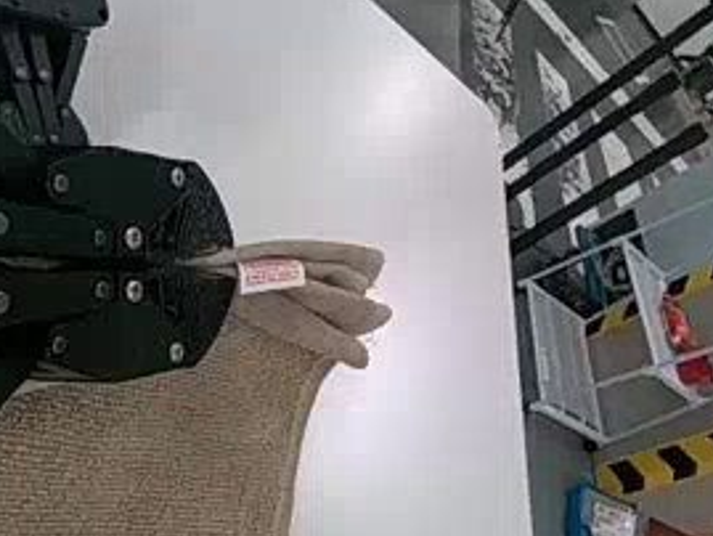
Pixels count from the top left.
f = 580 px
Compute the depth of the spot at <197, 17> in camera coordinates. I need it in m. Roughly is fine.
0.45

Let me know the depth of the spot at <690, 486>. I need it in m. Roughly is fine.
1.88

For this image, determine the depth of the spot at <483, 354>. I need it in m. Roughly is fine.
0.49

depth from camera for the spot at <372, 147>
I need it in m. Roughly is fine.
0.53

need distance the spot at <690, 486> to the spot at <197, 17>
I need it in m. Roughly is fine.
2.15

